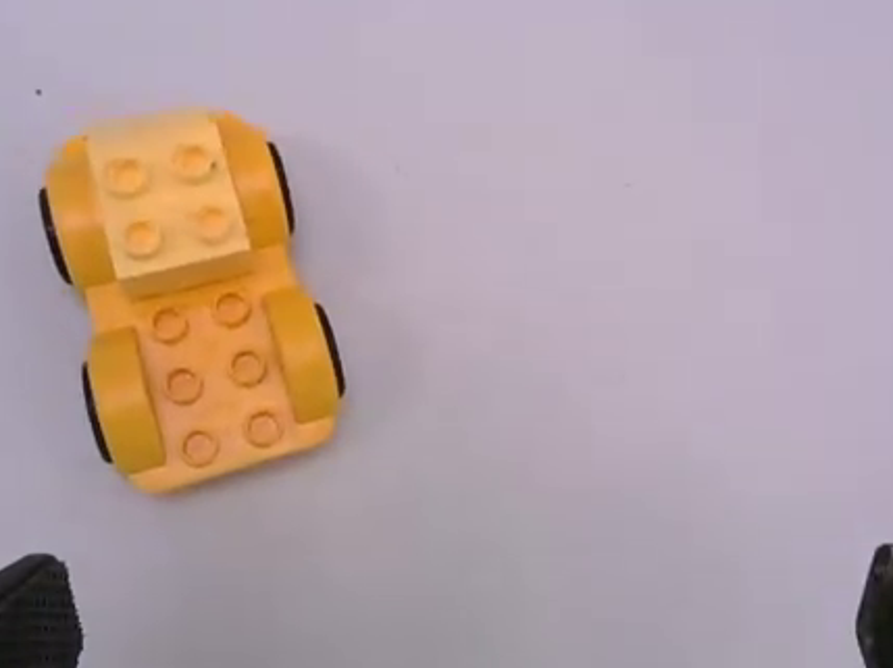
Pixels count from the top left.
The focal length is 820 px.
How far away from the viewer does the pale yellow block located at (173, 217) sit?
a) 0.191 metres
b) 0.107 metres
a) 0.191 metres
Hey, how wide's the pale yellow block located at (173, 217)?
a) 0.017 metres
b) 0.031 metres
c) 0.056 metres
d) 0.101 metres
b) 0.031 metres
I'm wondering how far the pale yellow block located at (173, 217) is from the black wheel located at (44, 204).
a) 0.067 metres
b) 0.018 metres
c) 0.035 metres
c) 0.035 metres
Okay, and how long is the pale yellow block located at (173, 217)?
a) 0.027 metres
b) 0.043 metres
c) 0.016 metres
b) 0.043 metres
